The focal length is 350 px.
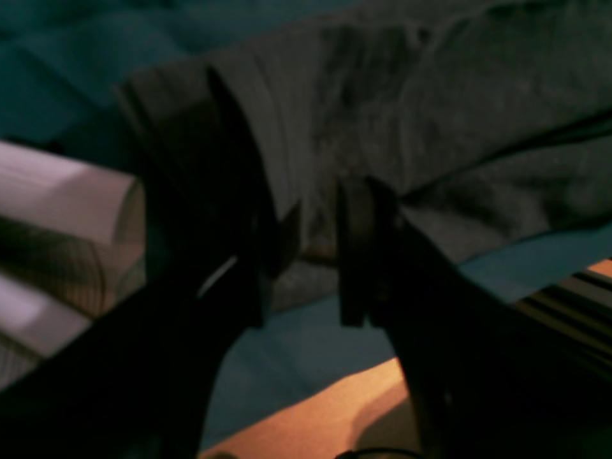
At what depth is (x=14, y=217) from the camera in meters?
0.102

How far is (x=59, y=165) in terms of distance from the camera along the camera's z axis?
0.102m

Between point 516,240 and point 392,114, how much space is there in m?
0.100

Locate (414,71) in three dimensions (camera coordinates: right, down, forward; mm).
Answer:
(41, -59, 129)

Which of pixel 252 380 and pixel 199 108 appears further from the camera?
pixel 252 380

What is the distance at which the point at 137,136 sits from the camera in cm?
12.2

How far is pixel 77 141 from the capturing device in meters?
0.124

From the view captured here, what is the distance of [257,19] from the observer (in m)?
0.126

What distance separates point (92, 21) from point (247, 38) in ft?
0.163

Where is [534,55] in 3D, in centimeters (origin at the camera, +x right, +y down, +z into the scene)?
(9.2, -7.0, 13.5)

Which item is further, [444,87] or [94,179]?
[444,87]

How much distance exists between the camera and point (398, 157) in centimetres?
13.6

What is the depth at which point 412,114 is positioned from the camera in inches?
5.25

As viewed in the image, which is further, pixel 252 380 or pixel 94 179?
pixel 252 380

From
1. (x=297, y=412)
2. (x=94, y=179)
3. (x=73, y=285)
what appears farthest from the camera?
(x=297, y=412)

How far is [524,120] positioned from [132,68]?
0.150m

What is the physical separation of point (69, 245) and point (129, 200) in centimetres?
3.9

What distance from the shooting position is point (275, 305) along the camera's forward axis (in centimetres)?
15.5

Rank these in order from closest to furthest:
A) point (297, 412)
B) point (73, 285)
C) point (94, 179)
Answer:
1. point (94, 179)
2. point (73, 285)
3. point (297, 412)

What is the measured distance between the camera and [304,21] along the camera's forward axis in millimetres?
122

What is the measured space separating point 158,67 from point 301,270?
0.302ft

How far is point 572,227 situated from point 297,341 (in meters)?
0.159

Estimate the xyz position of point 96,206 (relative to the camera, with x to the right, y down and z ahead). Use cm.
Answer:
(-6.1, -0.7, 10.3)
